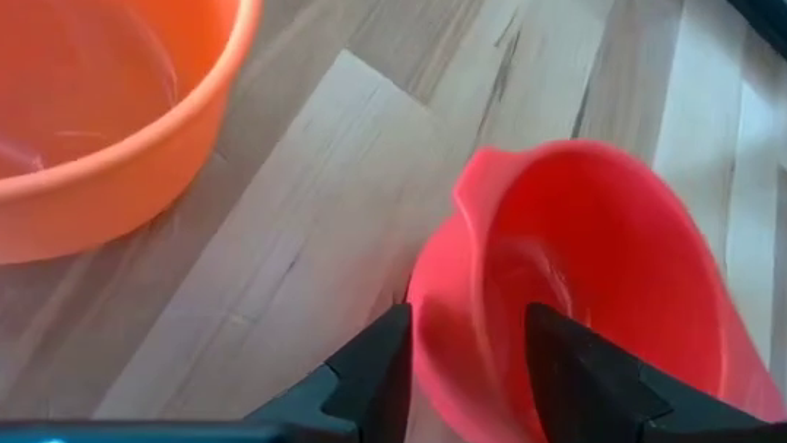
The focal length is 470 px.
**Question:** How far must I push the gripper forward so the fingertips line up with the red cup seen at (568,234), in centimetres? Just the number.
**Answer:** 4.2

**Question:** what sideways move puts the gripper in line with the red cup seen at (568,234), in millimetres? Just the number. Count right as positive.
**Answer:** +32

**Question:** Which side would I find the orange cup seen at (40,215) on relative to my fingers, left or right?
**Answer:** left

